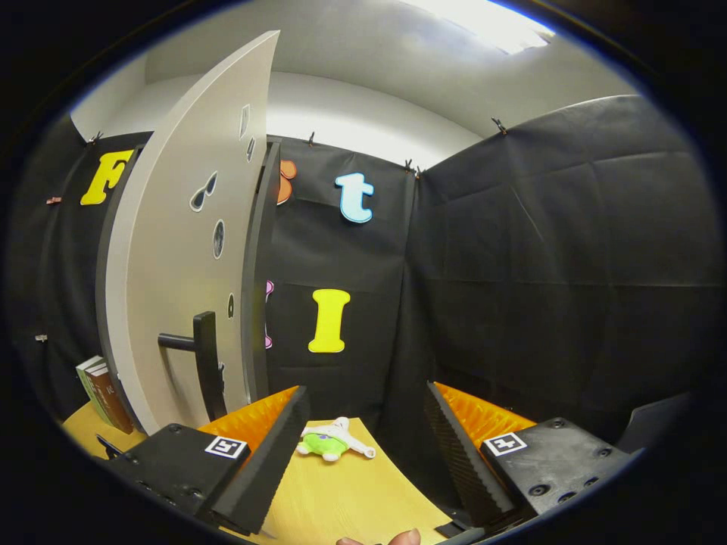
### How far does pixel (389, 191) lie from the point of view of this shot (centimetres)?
117.3 centimetres

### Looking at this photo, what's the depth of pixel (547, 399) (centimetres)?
44.9 centimetres

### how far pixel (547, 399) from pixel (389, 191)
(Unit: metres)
1.200 metres

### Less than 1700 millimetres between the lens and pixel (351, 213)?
yes

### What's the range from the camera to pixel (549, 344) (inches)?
19.8 inches

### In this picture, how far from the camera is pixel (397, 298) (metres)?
1.196 metres

